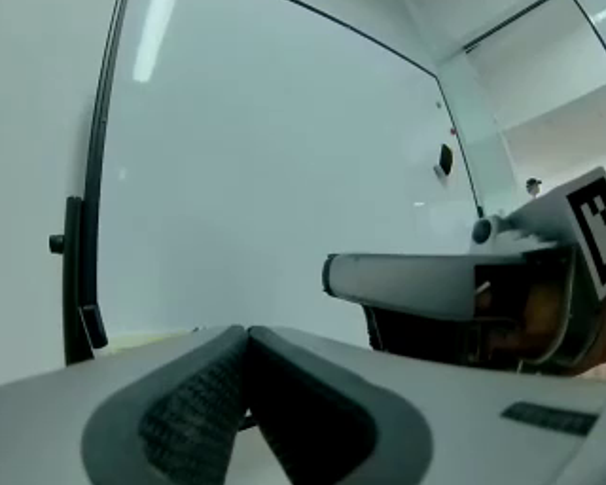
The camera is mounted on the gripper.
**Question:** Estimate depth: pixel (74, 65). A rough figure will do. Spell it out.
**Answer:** Four hundred seventy-four millimetres

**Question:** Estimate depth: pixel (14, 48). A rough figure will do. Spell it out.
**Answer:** Three hundred sixty-seven millimetres

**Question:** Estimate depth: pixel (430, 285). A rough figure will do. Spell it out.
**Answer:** One hundred thirty-four millimetres

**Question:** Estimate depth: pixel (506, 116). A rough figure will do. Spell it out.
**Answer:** Two thousand one hundred eight millimetres

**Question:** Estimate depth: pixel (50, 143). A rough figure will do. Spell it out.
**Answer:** Four hundred forty-seven millimetres

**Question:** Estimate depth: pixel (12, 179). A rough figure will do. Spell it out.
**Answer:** Three hundred ninety-five millimetres

